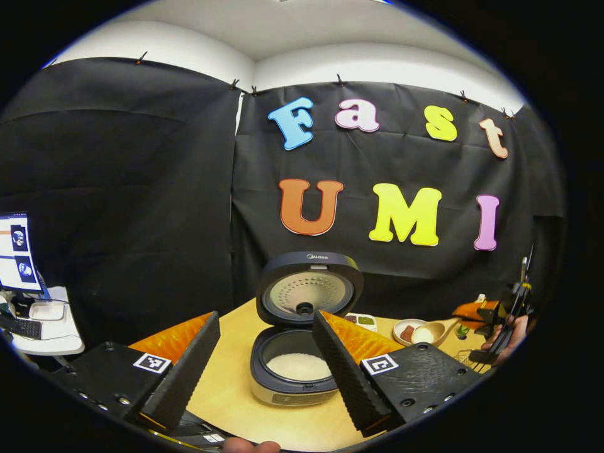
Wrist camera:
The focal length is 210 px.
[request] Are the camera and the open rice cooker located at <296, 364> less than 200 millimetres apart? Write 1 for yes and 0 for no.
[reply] 0
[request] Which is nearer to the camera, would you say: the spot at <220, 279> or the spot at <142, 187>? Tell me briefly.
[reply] Should be the spot at <142, 187>.
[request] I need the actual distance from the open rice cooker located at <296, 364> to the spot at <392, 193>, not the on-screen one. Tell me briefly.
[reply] Somewhere around 808 millimetres.
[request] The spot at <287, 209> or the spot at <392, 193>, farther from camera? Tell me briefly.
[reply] The spot at <287, 209>, by depth.
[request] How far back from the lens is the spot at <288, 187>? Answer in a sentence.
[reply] It's about 968 millimetres away.
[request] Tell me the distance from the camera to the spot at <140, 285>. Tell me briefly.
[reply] About 638 millimetres.
